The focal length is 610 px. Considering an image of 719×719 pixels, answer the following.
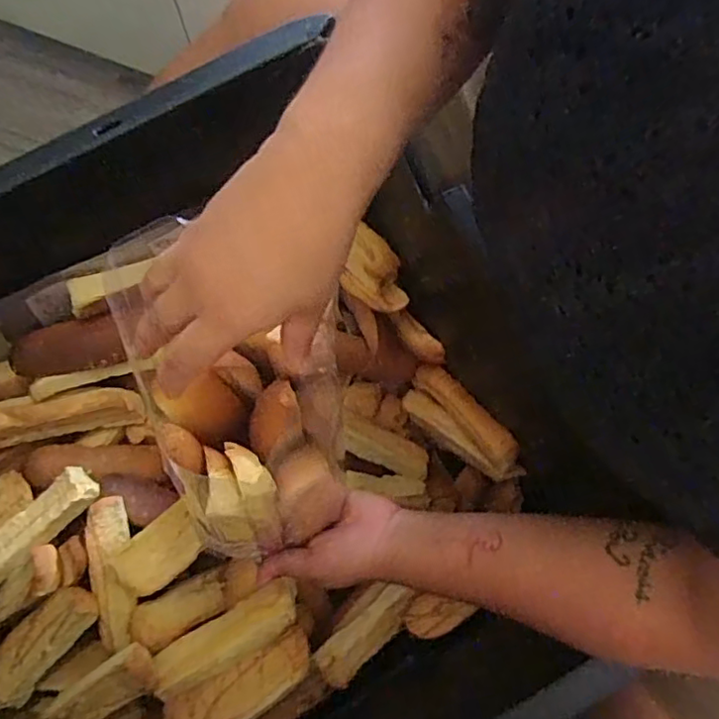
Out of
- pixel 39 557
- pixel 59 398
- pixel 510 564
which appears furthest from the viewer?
pixel 59 398

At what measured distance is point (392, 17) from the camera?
28.1 cm

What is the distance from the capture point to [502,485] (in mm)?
543

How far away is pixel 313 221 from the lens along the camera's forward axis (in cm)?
26.1

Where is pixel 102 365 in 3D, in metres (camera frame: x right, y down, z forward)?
(-0.228, 0.006, 0.535)

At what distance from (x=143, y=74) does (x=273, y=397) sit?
0.636 m

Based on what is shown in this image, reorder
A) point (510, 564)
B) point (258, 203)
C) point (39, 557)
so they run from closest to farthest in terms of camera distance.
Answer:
point (258, 203)
point (510, 564)
point (39, 557)

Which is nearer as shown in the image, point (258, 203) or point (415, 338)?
point (258, 203)

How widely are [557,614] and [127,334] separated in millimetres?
284

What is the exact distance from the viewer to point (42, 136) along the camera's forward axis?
0.810 meters

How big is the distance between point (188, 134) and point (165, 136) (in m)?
0.017

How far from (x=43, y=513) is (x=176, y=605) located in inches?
5.47

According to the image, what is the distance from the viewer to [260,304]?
0.269 m

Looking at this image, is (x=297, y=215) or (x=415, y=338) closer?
(x=297, y=215)

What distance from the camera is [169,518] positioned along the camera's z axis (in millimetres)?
518

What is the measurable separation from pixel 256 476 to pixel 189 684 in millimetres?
263

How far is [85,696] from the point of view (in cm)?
48.9

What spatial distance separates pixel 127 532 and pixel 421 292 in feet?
1.082

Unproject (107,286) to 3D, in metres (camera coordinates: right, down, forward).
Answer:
(-0.215, -0.062, 0.516)

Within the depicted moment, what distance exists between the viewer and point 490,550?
0.373 metres

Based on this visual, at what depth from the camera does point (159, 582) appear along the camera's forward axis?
493mm

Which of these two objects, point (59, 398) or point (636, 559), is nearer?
point (636, 559)

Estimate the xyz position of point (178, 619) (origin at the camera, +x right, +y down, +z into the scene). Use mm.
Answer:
(-155, 222, 511)
